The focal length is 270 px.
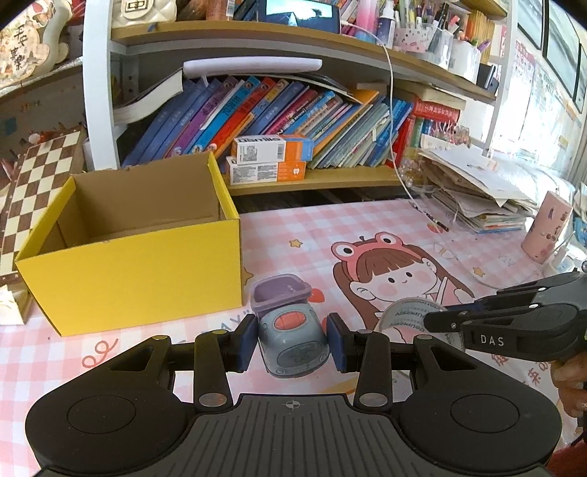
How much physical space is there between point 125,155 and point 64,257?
0.315 metres

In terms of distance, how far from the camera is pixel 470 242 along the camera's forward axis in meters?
0.487

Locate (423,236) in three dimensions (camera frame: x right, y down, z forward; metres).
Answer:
(0.245, -0.032, 0.479)

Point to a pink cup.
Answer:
[547, 228]

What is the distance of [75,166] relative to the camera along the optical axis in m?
0.324

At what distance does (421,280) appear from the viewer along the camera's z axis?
379 millimetres

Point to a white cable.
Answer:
(391, 110)

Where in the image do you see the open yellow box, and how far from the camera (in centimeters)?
(139, 279), 23.1 centimeters

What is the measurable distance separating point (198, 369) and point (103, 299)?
22.4cm

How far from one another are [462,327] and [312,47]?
554mm

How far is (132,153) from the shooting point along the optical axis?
0.415m

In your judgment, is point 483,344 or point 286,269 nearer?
point 483,344

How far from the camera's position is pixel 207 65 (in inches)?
11.67

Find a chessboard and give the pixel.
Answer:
[37, 176]

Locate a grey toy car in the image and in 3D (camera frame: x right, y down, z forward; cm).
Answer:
(283,297), at (-0.6, 2.4, 14.6)

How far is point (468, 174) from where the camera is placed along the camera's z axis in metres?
0.447

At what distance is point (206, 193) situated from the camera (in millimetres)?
422

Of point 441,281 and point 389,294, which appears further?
point 441,281

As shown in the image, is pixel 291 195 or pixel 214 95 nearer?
pixel 214 95

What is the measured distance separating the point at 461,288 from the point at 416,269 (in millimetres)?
82

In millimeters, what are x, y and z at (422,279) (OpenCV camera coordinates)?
(194, 40, 380)

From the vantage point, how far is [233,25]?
0.954 ft
